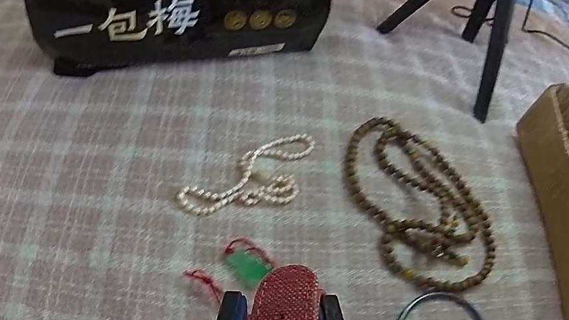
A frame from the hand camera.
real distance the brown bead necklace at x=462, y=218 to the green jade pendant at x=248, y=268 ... 16.2 cm
